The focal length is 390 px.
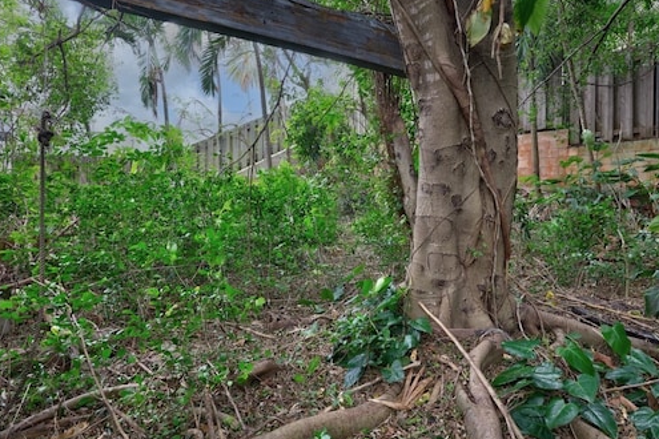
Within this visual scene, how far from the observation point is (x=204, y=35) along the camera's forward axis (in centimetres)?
1021

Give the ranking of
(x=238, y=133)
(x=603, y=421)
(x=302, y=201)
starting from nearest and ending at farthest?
(x=603, y=421) < (x=302, y=201) < (x=238, y=133)

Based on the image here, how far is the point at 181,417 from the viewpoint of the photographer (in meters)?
1.42

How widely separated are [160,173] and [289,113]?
110 inches

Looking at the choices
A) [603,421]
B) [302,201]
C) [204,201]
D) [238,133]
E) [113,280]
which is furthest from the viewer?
[238,133]

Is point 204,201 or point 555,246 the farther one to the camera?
point 555,246

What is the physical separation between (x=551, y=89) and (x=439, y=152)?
4221 millimetres

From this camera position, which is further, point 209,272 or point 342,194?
point 342,194

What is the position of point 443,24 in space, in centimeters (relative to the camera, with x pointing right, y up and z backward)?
(50, 85, -167)

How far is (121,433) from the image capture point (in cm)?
130

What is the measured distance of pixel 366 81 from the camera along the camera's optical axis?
2992 mm

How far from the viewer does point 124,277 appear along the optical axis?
1.71 m

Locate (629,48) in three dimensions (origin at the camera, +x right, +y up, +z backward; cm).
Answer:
(330, 190, -425)

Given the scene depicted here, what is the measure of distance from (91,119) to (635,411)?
5.89 metres

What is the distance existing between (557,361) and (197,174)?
2.07 meters

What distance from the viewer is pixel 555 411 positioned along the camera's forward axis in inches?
52.4

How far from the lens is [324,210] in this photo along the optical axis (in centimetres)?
276

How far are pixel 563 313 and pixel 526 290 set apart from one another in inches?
10.2

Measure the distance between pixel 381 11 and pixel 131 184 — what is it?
1.87 meters

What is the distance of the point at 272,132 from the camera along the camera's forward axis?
435 centimetres

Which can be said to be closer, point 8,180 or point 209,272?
point 209,272

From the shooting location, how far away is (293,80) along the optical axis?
3202 millimetres

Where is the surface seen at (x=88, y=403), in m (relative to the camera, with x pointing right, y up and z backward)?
(-0.93, -0.71, -1.54)
